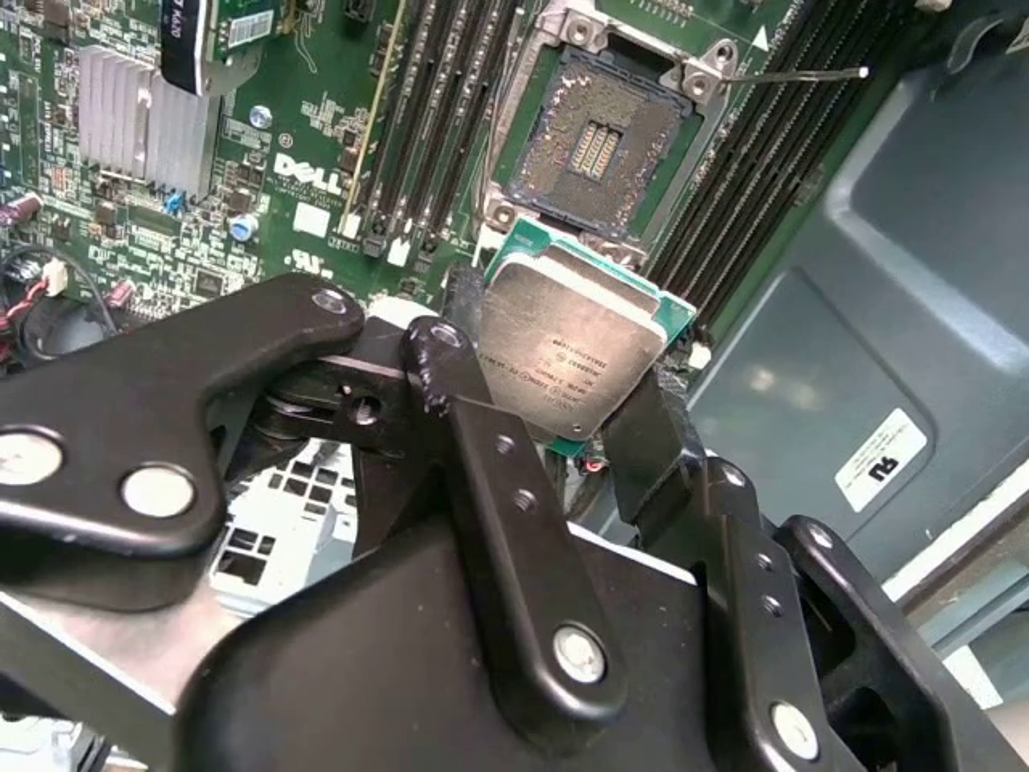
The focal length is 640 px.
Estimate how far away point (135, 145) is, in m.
0.234
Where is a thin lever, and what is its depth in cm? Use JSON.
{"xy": [804, 74], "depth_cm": 18.9}
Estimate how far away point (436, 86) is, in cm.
22.9
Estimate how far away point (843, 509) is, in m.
0.195
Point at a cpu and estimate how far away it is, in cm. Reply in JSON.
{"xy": [573, 346], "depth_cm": 14.8}
